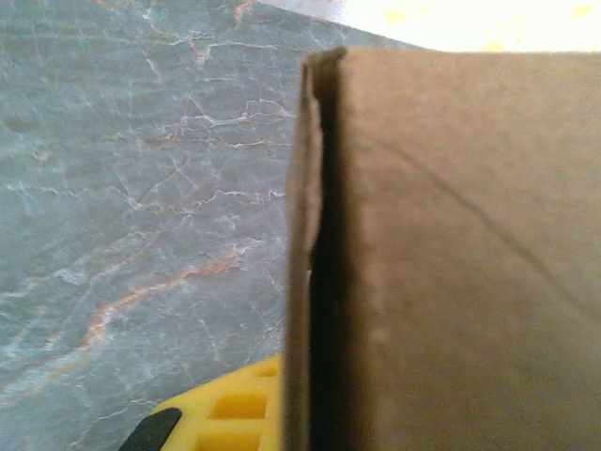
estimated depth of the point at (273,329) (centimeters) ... 19.7
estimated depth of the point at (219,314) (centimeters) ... 19.0
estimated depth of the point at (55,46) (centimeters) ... 22.6
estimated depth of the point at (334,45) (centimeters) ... 34.1
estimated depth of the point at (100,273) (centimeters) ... 17.8
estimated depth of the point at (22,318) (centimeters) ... 15.8
